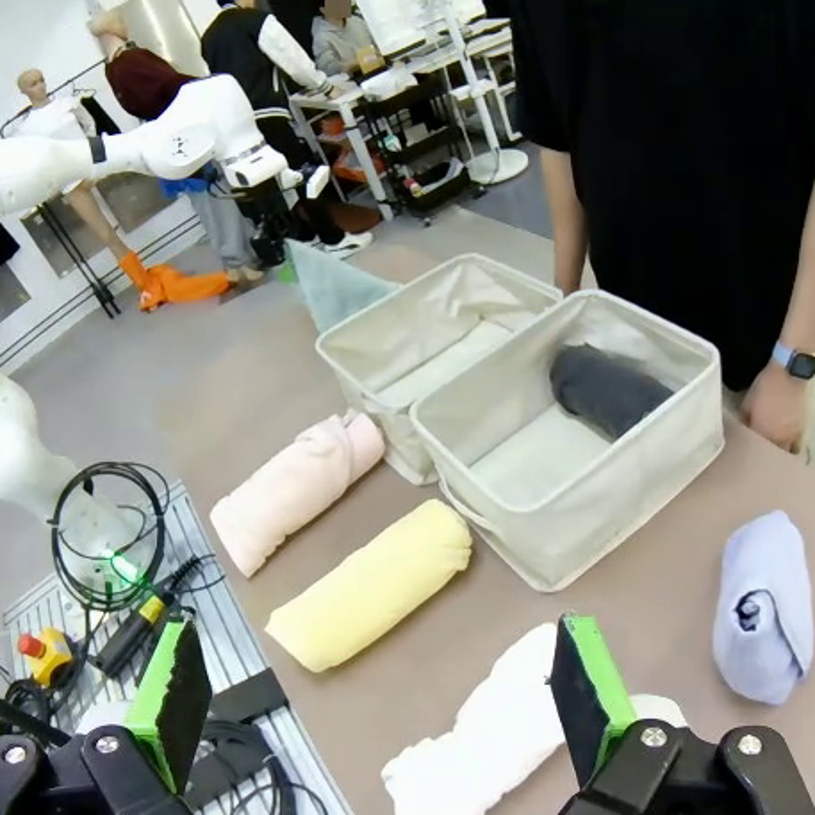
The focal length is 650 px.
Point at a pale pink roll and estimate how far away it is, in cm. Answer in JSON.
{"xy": [307, 477], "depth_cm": 78.9}
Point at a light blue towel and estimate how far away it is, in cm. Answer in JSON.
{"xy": [764, 625], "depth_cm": 35.8}
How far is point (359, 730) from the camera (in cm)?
60.8
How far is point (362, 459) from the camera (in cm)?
82.0
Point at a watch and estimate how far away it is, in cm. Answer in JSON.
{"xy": [799, 364], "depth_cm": 62.3}
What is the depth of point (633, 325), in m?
0.705
